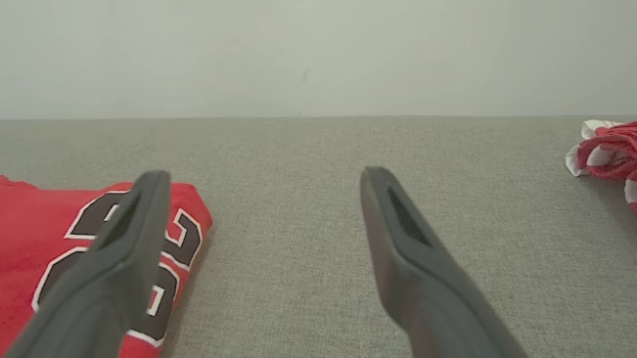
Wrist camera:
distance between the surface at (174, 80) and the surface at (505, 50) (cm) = 45.4
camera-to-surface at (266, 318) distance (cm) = 26.1
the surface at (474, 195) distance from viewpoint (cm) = 35.1
